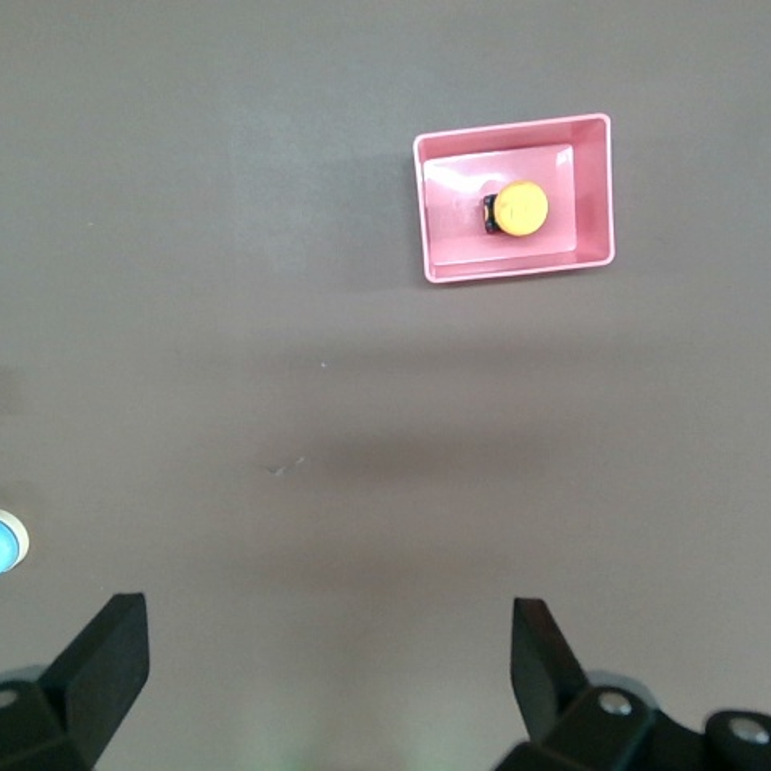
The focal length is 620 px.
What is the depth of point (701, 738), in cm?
10.1
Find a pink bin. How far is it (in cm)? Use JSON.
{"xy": [562, 153], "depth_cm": 51.7}
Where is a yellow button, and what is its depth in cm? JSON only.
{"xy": [521, 204], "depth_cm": 45.1}
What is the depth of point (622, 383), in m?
0.562
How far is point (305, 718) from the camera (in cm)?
64.9
